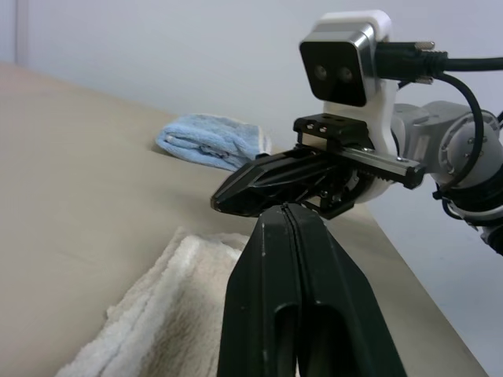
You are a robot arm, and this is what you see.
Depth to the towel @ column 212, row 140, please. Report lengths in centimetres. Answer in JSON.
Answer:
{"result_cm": 40.7}
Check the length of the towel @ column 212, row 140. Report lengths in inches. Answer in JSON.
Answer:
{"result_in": 5.9}
